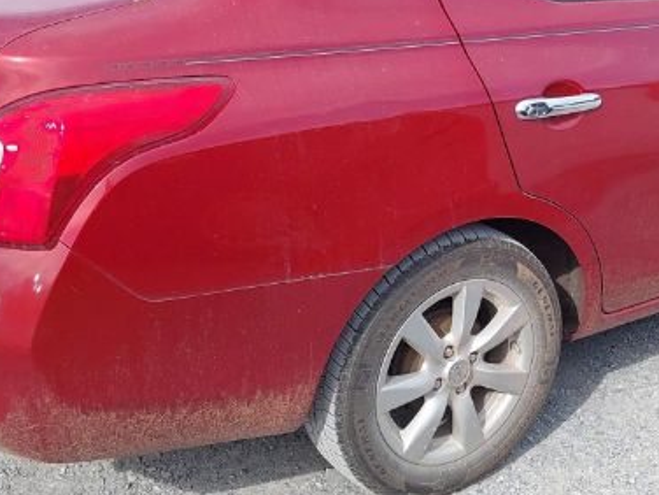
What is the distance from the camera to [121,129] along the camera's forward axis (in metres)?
2.51

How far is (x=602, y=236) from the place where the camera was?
10.7 ft

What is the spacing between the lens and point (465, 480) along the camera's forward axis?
3.24m

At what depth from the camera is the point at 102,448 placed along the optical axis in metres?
2.77

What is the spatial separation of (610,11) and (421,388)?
1065mm

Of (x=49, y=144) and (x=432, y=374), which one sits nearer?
(x=49, y=144)

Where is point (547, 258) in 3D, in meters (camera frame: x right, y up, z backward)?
(0.57, -0.03, -3.29)

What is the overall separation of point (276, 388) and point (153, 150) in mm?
650

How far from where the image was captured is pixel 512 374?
3240 millimetres

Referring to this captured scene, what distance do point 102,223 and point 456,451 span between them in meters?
1.17

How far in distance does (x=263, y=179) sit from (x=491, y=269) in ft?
2.32

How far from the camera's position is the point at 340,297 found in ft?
9.28

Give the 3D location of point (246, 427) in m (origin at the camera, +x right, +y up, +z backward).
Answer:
(-0.18, -0.40, -2.90)

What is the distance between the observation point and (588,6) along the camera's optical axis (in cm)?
312

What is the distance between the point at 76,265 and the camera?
2.52 meters

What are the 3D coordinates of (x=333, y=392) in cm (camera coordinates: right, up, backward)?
(1, -33, -295)

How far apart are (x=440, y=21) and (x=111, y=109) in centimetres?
81

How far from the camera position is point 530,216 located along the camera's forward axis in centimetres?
306

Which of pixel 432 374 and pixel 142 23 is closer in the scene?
pixel 142 23

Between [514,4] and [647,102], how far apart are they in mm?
467
